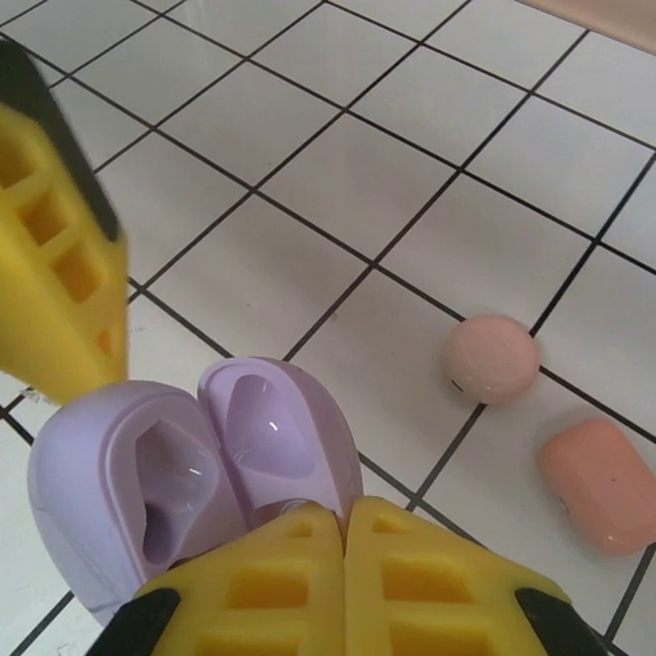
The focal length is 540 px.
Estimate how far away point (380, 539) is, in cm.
7.6
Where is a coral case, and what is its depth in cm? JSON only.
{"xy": [607, 485], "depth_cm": 24.4}
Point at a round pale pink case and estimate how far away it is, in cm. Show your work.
Location: (491, 358)
Edges: (443, 360), (539, 360)
Size in the image = 539 − 443 = 96 px
True size ≈ 4.9 cm
Depth = focal length × true size ÷ size in the image = 540 × 4.9 ÷ 96 = 27.6 cm
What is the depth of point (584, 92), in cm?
40.3
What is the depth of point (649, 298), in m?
0.316
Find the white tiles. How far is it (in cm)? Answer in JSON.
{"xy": [347, 178], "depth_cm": 36.6}
